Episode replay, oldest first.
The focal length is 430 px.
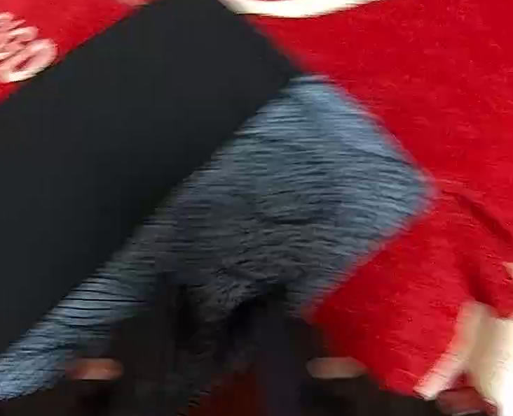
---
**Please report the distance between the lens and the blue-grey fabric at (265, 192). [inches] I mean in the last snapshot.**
5.7 inches

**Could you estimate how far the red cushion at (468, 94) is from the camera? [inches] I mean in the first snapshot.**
6.8 inches

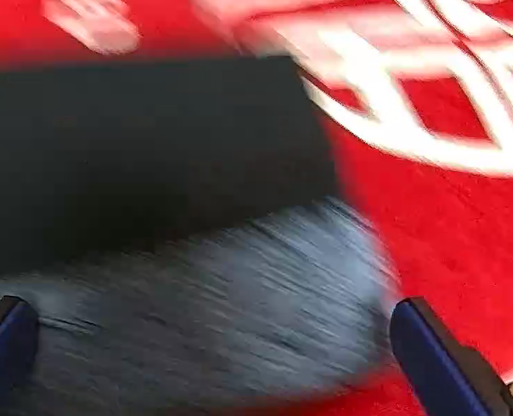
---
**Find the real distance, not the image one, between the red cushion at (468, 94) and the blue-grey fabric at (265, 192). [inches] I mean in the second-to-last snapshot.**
4.2 inches

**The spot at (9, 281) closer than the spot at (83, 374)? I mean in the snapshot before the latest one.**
Nope

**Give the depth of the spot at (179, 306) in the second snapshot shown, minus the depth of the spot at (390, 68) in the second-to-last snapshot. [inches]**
-2.1 inches

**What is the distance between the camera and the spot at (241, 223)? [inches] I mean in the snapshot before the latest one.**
5.6 inches

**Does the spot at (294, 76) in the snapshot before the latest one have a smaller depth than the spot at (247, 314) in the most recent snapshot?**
Nope

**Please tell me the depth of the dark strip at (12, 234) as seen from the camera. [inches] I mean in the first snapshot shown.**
5.7 inches

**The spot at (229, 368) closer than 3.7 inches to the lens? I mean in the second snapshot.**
Nope

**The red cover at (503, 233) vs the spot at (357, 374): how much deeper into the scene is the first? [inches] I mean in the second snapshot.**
2.0 inches

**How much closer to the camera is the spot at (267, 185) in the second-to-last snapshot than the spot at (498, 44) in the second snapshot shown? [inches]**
4.1 inches

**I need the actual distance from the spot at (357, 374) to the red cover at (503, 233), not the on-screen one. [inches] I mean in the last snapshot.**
4.4 inches

